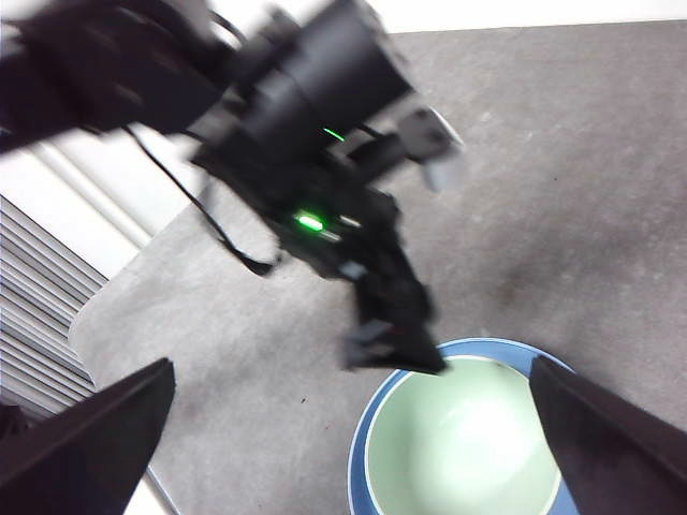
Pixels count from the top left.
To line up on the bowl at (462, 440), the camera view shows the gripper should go down.
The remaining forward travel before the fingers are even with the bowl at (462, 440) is twenty centimetres.
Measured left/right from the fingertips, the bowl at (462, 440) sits nine centimetres right.
